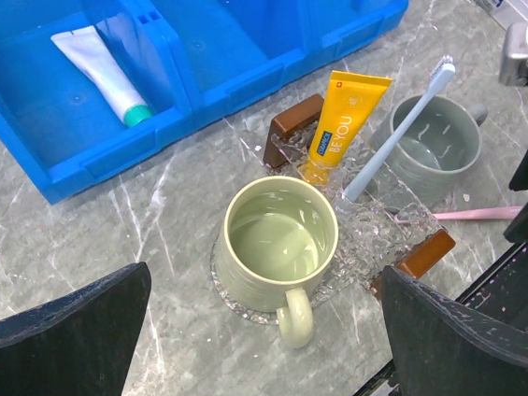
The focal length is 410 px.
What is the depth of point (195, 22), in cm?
49.5
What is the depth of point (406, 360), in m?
0.119
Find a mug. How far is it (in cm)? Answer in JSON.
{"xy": [279, 229], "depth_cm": 39.7}
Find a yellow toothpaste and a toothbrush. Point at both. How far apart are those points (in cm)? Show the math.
Yellow toothpaste: at (354, 93), depth ≈ 30.4 cm
Toothbrush: at (442, 75), depth ≈ 27.3 cm
Offset across the image ≈ 5.4 cm
Depth offset = 30.4 - 27.3 = 3.1 cm
Total distance = √(offset across the image² + depth offset²) = √(5.4² + 3.1²) = 6.2 cm
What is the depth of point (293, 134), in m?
0.377
